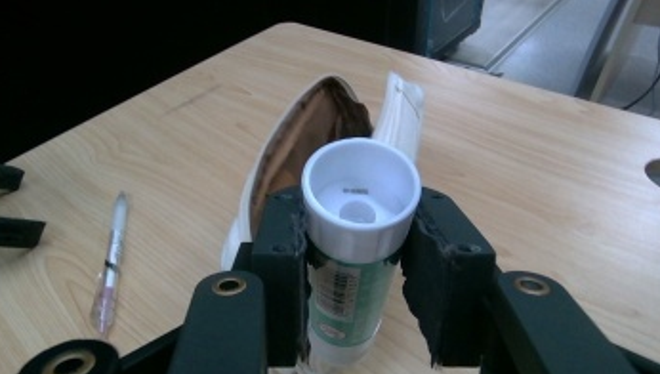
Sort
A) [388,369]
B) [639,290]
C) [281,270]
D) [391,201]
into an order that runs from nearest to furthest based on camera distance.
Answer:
[281,270], [391,201], [388,369], [639,290]

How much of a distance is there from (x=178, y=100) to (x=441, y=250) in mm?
497

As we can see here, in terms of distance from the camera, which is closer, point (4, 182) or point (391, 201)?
point (391, 201)

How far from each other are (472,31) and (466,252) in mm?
2082

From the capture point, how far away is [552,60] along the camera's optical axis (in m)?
1.811

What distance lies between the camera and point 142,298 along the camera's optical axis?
0.302 meters

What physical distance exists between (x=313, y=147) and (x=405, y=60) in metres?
0.303

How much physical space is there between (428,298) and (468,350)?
1.2cm

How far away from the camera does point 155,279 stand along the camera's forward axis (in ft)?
1.033

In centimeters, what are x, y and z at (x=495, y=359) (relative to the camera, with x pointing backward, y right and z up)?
(-7.2, 2.9, -3.0)

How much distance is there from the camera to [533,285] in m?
0.071

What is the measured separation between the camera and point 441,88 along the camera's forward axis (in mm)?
489

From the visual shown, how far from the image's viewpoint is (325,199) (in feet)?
0.320

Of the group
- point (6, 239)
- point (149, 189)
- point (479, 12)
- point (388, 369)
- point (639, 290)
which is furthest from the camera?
point (479, 12)

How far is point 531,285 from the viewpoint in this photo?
71 mm

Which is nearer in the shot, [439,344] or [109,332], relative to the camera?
[439,344]

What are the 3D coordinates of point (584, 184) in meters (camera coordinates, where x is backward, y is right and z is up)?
(-0.359, 0.218, 0.003)

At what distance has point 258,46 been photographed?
24.01 inches

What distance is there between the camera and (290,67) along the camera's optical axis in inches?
21.85

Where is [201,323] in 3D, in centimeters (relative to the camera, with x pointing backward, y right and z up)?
(-6.0, -1.9, -2.0)

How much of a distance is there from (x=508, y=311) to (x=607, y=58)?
1.701m

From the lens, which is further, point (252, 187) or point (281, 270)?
point (252, 187)

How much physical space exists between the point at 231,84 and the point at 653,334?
1.577 feet
